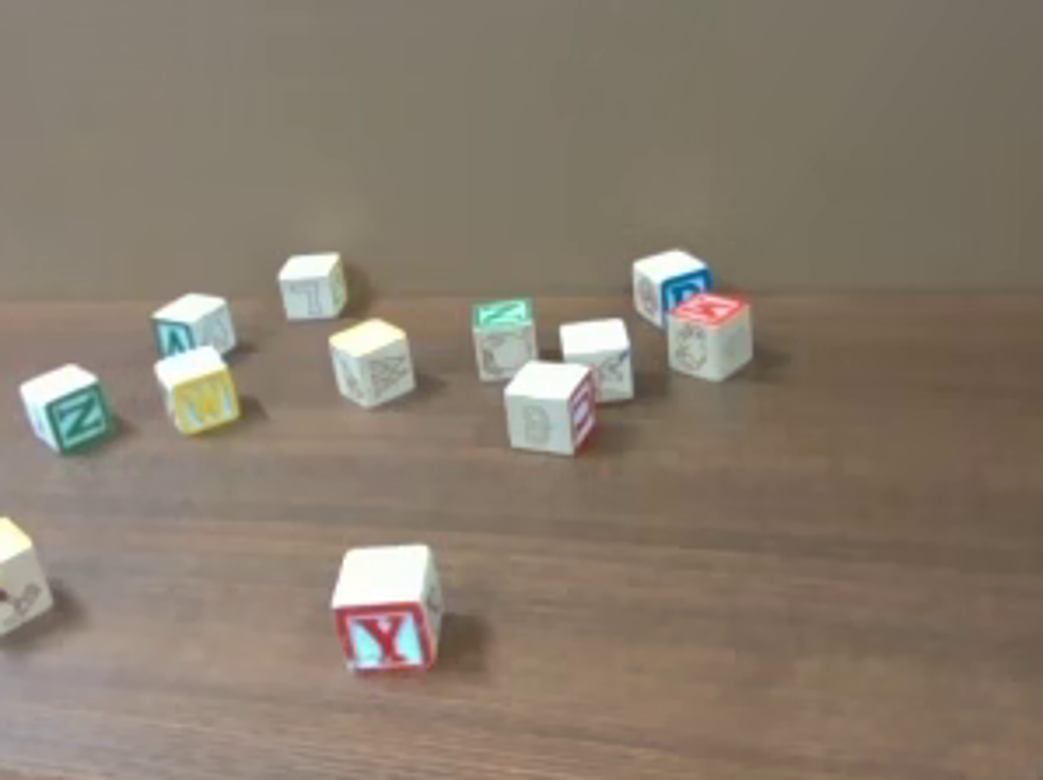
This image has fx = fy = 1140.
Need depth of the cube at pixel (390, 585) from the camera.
around 38.0 centimetres

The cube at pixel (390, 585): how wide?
around 3.5 centimetres

